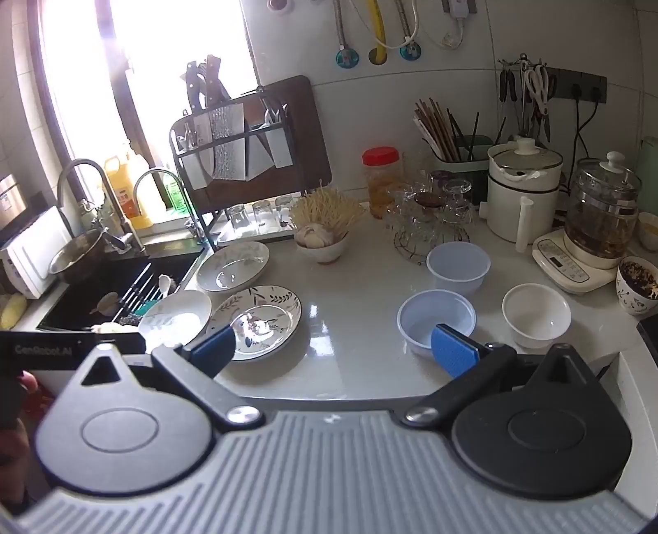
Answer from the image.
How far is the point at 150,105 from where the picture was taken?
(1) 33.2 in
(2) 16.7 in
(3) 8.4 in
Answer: 1
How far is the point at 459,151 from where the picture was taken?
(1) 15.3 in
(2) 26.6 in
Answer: 2
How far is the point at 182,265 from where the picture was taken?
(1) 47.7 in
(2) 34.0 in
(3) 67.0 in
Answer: 2
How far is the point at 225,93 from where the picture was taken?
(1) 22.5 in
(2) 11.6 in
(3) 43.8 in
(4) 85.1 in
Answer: 1
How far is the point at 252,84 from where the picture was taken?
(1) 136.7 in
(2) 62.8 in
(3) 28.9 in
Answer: 3
